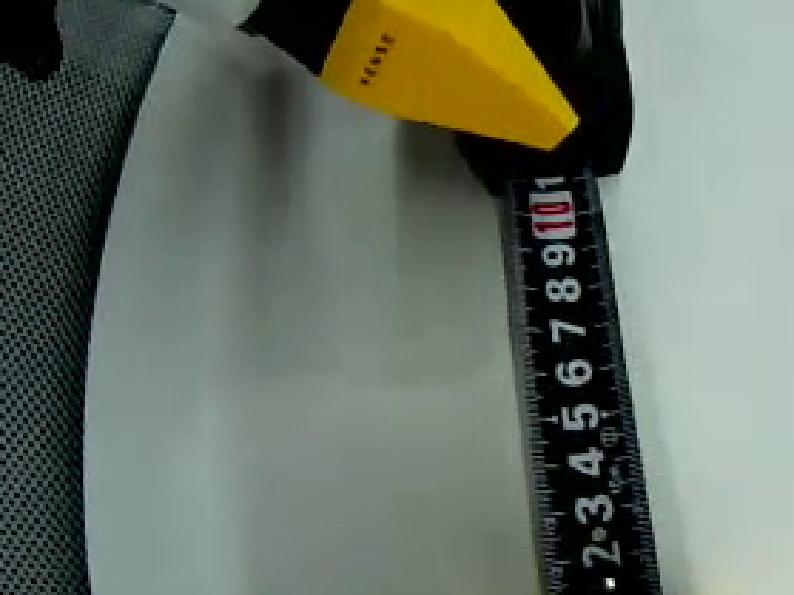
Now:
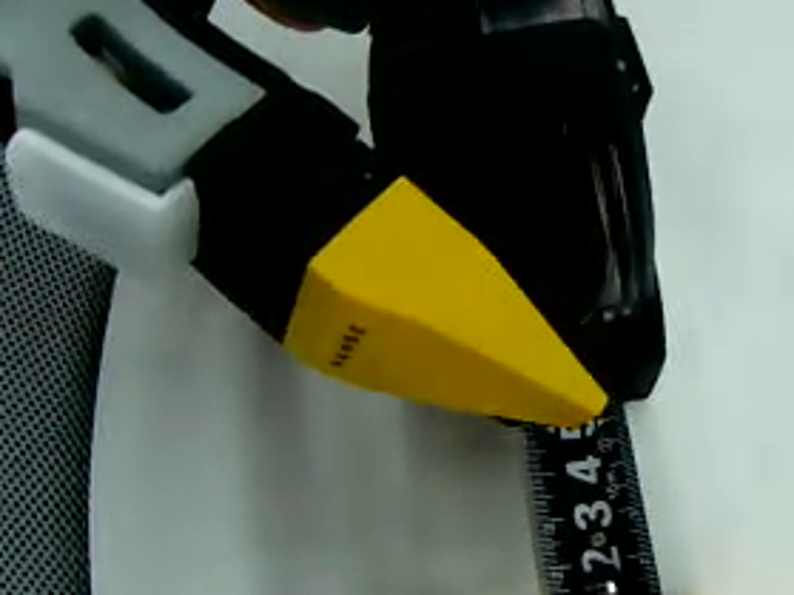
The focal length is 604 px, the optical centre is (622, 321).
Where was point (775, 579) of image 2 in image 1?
[736, 336]
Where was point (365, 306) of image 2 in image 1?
[398, 13]
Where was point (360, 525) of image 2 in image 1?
[354, 302]
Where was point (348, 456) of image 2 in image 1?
[348, 245]
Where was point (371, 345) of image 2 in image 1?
[396, 57]
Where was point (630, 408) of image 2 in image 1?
[604, 188]
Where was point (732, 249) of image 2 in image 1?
[697, 69]
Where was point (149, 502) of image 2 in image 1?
[154, 319]
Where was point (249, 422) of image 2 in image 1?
[257, 230]
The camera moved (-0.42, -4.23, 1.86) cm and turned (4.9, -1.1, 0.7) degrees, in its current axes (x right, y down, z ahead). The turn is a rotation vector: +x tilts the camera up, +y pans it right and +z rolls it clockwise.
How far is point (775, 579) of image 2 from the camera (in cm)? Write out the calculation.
Match in image 1: (736, 336)
Lens distortion: too large to triangulate
Depth: about 12.4 cm
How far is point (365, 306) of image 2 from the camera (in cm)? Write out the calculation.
Match in image 1: (398, 13)
Lens distortion: too large to triangulate
Depth: about 7.1 cm
